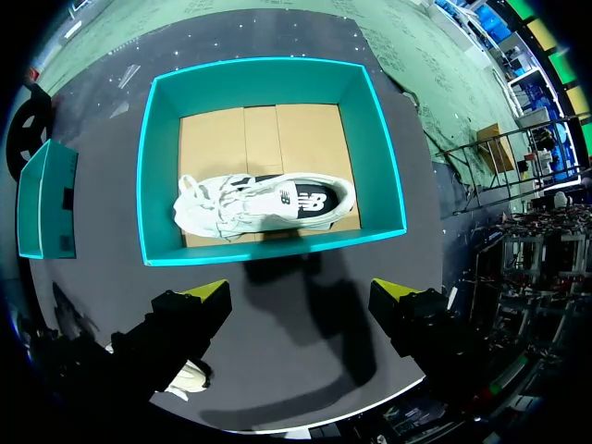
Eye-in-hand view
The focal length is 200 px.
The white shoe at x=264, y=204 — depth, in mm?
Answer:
It's about 262 millimetres away.
